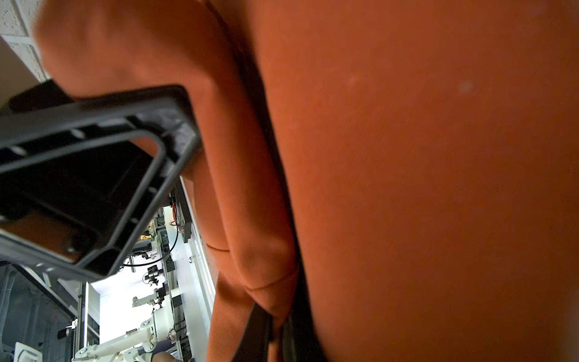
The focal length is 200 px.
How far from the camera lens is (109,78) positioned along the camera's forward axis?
2.49 inches

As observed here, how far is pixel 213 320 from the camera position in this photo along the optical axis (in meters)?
0.098

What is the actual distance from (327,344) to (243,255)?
0.040m

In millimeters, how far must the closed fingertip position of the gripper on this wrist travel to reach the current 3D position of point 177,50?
97

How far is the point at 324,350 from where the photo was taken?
2.68 inches

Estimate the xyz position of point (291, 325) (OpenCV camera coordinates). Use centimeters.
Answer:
(0.3, 4.6, 6.9)

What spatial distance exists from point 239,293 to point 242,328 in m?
0.014

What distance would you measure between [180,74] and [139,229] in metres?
0.089

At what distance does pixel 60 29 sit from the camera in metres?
0.056

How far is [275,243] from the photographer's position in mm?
75

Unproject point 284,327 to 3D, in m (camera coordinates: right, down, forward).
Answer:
(0.001, 0.051, 0.074)

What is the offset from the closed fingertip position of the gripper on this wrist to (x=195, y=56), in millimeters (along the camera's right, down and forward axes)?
(-26, -84, -36)

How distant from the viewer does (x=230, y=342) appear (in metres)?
0.092

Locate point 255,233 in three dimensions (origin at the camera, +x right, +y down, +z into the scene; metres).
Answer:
(-0.009, 0.018, 0.073)

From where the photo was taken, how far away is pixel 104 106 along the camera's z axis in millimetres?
63

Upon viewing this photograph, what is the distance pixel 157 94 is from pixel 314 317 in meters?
0.087

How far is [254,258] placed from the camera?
2.96 inches

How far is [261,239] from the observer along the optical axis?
7.4 cm
